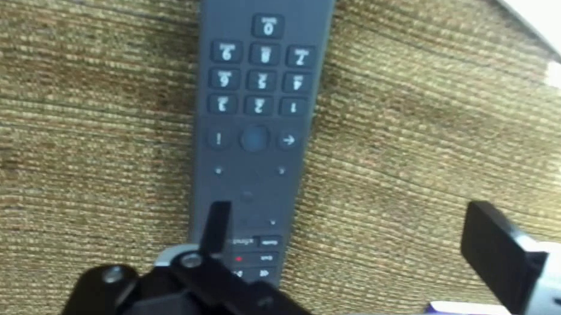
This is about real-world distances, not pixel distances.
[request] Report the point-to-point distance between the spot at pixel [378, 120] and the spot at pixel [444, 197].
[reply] ~5.9 centimetres
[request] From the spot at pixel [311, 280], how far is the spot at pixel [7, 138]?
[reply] ~15.5 centimetres
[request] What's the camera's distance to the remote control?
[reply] ~16.2 centimetres
